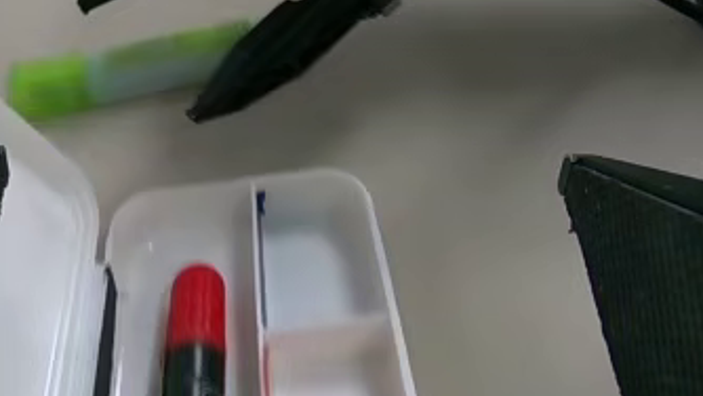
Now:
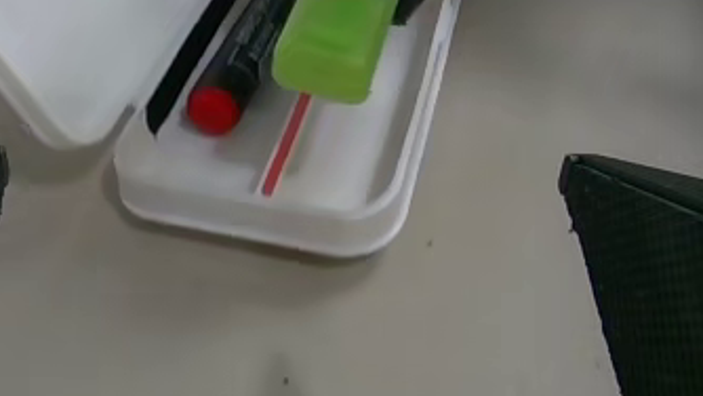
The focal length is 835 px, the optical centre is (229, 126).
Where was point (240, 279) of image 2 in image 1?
out of view
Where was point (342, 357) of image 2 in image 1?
out of view
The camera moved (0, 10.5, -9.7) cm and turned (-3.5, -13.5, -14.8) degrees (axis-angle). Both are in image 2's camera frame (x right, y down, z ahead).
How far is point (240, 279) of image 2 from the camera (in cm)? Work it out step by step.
Same point in image 1: out of view, so can't triangulate
Depth ≈ 24.0 cm
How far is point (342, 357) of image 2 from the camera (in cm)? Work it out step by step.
Same point in image 1: out of view, so can't triangulate
Depth ≈ 21.7 cm
